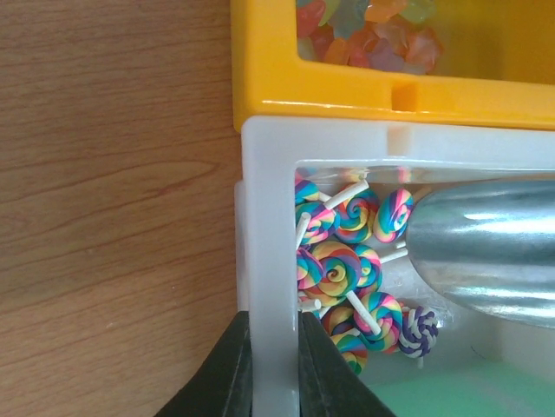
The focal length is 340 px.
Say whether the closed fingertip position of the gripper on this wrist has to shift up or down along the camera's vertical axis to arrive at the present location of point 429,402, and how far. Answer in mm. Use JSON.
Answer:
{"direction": "down", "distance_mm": 50}

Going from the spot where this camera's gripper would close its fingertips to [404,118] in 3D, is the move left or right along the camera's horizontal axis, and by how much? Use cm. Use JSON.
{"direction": "right", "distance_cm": 2.9}

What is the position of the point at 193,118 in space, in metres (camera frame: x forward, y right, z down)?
(0.140, -0.033, -0.038)

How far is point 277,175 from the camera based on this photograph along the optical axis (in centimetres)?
7.3

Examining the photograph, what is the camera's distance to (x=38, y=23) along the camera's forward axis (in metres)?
0.12

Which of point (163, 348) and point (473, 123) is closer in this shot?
point (473, 123)

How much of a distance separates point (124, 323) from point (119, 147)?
7.0 centimetres

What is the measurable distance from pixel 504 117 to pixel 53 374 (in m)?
0.17

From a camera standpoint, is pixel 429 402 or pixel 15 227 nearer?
pixel 15 227

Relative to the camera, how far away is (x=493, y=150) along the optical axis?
0.281 feet

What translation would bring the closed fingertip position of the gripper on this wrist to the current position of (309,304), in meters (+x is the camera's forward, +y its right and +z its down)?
(0.039, 0.013, 0.003)

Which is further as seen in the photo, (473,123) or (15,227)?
(15,227)

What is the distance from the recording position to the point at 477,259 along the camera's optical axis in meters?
0.13

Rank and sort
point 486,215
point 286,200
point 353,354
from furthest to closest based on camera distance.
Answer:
point 353,354 > point 486,215 > point 286,200

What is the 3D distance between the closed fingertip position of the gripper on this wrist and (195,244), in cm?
6.1

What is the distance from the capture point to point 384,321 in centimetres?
15.0

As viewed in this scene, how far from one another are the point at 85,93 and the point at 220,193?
64 mm

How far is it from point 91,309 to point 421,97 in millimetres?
135

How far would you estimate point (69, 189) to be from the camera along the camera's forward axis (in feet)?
0.42

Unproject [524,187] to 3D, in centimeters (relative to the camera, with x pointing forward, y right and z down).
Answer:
(11.8, 8.8, -0.8)

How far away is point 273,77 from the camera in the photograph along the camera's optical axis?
0.07 metres

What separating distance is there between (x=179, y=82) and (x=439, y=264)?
13.0cm

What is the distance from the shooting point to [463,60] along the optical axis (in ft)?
0.56

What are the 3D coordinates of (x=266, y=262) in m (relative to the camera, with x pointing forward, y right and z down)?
(0.074, -0.002, 0.011)

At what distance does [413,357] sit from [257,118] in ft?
0.48

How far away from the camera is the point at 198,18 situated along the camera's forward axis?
0.458 feet

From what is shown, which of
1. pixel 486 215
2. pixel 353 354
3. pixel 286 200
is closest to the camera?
pixel 286 200
